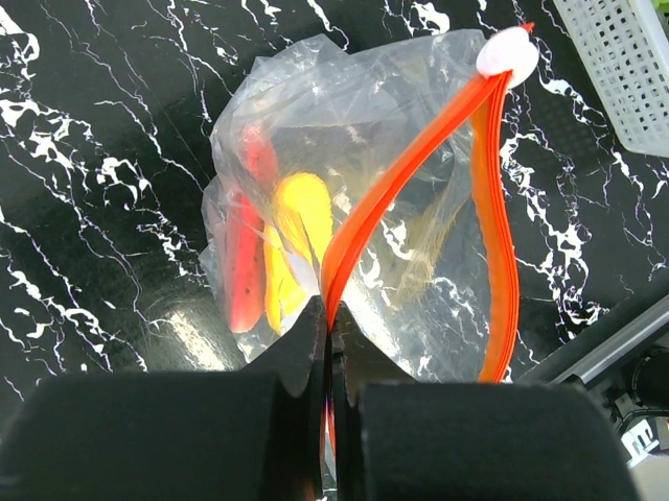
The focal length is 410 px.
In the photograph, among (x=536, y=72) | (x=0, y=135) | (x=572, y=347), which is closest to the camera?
(x=0, y=135)

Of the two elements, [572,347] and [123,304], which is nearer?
[123,304]

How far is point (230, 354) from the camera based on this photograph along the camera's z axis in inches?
14.56

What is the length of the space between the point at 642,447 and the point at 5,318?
0.652 m

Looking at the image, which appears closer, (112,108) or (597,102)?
(112,108)

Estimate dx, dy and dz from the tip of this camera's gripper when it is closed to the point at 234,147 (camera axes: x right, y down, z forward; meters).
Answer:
(-0.083, -0.109, 0.191)

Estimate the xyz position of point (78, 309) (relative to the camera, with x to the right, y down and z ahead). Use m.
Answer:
(-0.220, 0.047, 0.346)

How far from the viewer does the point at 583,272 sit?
1.389 ft

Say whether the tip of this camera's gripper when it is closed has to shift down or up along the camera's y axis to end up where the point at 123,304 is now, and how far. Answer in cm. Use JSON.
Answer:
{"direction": "down", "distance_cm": 2.4}

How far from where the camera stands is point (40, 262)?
338 millimetres

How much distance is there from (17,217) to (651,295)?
24.49 inches

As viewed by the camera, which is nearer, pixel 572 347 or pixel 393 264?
pixel 393 264

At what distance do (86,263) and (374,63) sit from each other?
1.011 ft

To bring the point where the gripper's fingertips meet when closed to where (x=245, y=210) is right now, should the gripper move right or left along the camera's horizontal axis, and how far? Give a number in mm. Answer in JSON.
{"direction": "left", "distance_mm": 72}

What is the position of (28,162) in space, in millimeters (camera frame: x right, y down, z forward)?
(-251, -75, 330)

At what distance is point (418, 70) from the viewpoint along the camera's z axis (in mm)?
374

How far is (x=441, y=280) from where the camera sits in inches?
15.84

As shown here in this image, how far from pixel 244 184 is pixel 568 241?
0.328 meters

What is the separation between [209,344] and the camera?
366 millimetres

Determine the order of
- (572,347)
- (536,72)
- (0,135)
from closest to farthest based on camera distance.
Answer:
(0,135), (536,72), (572,347)

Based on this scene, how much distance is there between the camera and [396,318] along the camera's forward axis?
0.397 metres

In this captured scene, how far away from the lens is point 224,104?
1.150 ft

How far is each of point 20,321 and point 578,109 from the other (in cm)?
55.3

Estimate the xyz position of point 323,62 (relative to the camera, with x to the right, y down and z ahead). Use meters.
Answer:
(-0.011, -0.171, 0.359)

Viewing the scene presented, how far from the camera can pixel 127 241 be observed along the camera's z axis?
347mm

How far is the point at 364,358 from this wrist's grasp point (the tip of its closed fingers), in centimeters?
6.0

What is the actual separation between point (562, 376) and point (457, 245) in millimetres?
187
